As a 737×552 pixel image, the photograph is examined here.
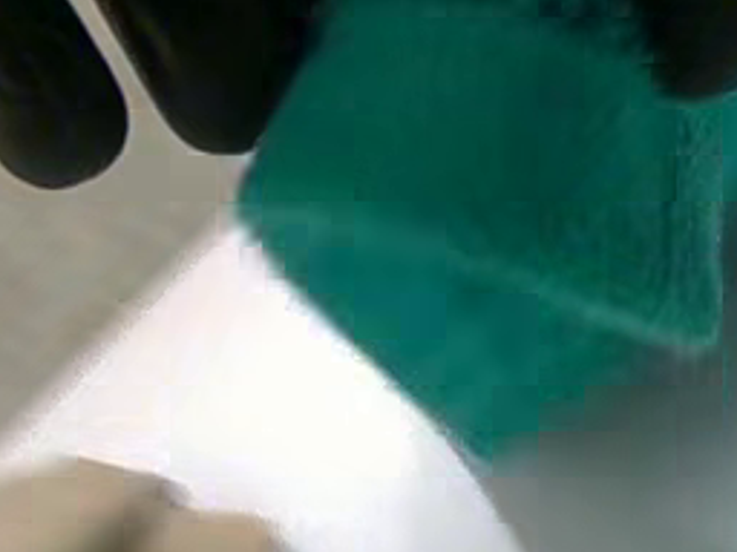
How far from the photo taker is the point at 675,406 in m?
0.31

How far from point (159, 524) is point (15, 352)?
349 mm

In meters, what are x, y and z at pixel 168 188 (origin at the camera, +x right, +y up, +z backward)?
(-0.124, 0.055, -0.700)

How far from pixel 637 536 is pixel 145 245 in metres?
0.47

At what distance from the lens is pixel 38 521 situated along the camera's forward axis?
1.125ft

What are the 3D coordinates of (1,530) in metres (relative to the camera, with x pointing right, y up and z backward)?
(-0.106, -0.073, -0.334)

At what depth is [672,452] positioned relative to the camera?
30.6cm

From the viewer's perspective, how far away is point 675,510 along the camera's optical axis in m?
0.29

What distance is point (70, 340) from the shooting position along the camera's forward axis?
705mm

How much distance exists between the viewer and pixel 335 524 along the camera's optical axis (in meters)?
0.39

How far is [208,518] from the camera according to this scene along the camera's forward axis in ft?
1.28

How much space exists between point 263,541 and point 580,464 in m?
0.12

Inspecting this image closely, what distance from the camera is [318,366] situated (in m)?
0.48

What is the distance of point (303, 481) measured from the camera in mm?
416

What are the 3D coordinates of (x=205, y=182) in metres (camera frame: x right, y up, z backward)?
(-0.102, 0.059, -0.707)
